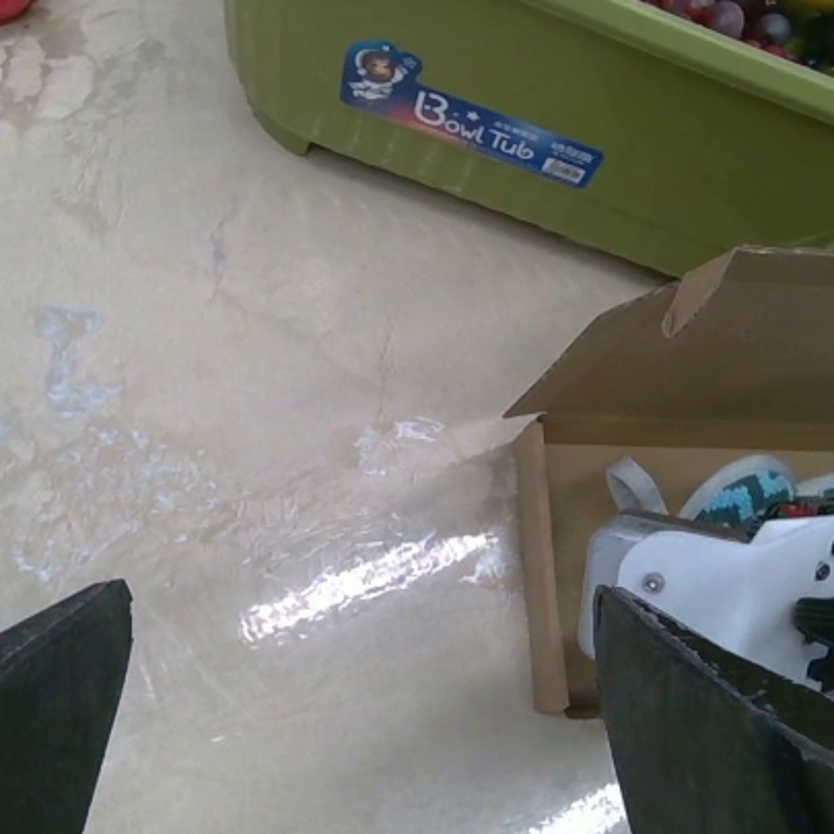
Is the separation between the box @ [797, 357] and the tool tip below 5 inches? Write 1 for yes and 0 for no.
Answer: 0
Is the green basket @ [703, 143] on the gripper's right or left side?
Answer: Right
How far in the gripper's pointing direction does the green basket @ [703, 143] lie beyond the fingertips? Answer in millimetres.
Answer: 232 millimetres
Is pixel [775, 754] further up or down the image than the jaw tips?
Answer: Down
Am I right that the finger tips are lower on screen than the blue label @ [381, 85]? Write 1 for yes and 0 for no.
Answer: 1
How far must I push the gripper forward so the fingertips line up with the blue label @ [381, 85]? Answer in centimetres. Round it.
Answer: 27 centimetres
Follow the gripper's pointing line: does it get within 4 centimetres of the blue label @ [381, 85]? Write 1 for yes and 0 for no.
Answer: 1
